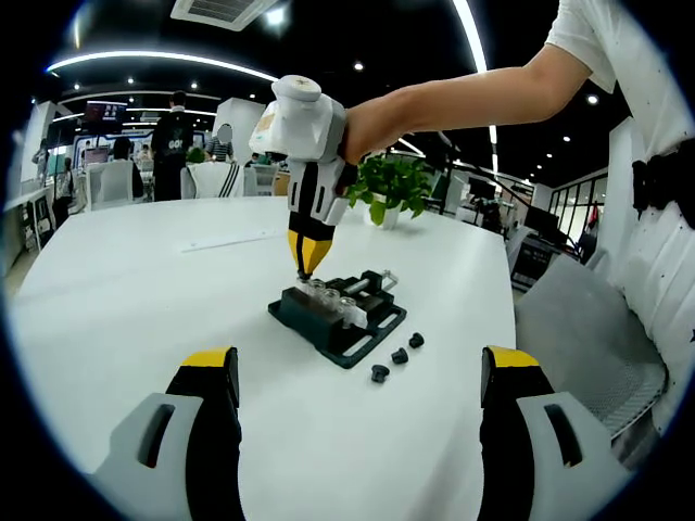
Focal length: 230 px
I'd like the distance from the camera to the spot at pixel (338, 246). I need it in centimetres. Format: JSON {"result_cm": 58.7}
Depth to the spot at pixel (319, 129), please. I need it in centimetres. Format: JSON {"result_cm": 18.1}
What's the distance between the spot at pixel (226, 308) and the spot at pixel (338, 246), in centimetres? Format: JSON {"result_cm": 35.7}
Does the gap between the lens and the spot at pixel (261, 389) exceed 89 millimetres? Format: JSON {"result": true}
